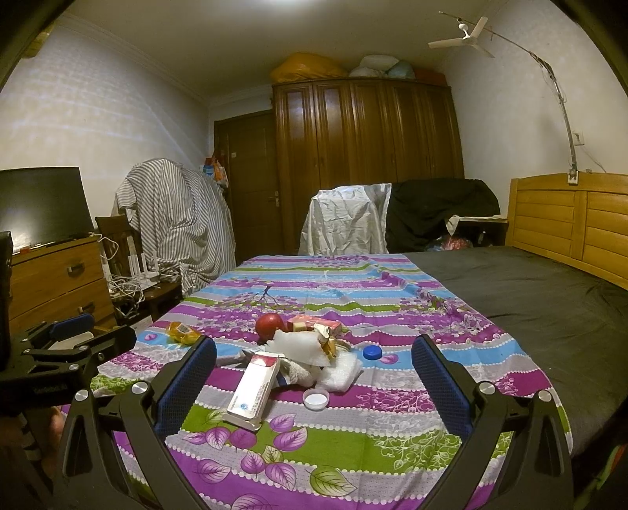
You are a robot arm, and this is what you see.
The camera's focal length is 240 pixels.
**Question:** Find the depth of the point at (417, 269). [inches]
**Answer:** About 42.3 inches.

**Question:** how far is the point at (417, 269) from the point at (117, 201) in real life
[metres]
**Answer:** About 1.985 metres.

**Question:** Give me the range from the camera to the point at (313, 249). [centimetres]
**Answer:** About 181.9 centimetres.

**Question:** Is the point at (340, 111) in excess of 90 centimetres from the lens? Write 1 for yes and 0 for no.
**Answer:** 1

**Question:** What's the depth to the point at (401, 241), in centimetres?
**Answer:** About 180.2 centimetres.

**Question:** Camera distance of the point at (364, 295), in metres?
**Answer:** About 0.801 metres.

